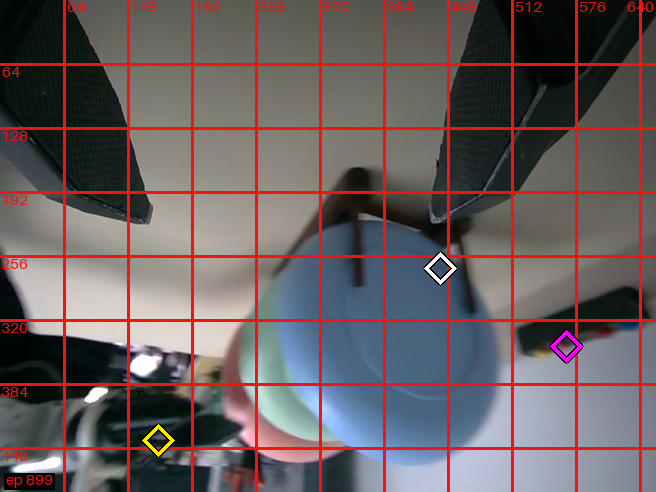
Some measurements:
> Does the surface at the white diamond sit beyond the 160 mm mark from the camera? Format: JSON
{"estimate": true}
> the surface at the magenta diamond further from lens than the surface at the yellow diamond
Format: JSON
{"estimate": true}
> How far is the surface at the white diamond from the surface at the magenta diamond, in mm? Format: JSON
{"estimate_mm": 348}
